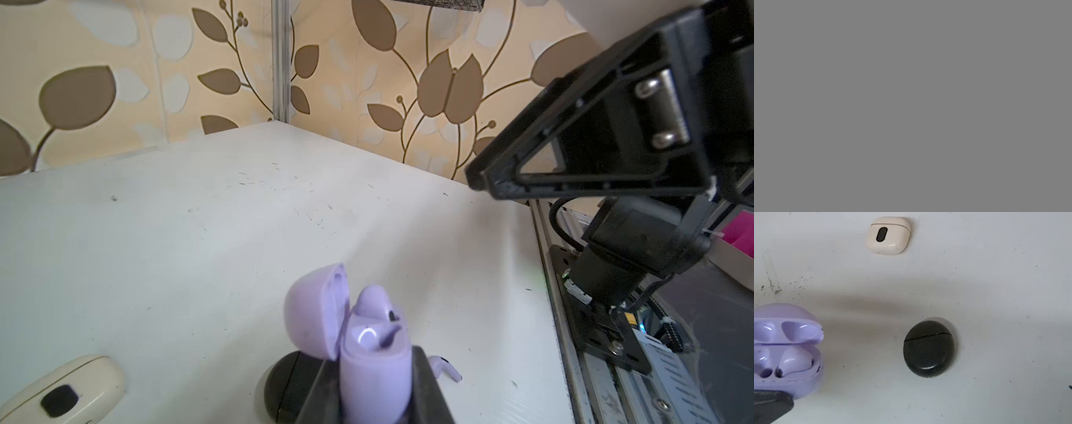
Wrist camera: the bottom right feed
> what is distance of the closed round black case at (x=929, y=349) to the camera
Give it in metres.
0.271 metres
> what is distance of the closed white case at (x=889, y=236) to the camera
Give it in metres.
0.344 metres
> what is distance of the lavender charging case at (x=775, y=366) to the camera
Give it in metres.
0.158 metres
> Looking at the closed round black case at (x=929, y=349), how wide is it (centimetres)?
4.9 centimetres
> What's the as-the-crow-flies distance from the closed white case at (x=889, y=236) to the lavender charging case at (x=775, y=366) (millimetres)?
213 millimetres
